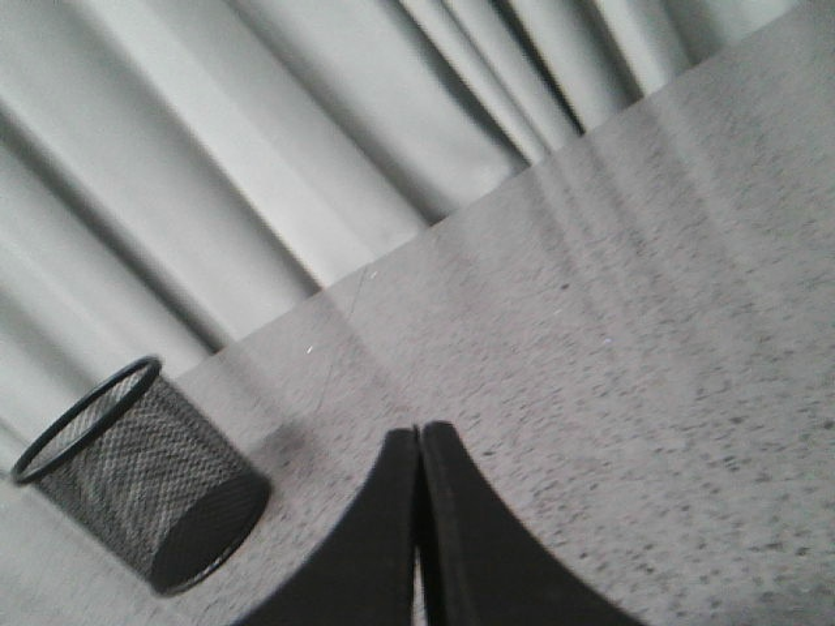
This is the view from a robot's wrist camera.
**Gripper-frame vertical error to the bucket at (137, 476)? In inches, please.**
Shift 4.6 in down.

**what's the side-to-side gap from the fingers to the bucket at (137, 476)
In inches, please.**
It's 5.3 in left.

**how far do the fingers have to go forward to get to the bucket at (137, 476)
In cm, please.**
Around 16.4 cm forward.

